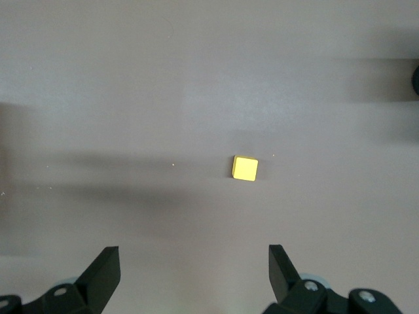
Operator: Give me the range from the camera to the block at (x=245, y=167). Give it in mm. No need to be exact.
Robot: 581 mm
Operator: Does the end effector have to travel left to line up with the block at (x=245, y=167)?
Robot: no
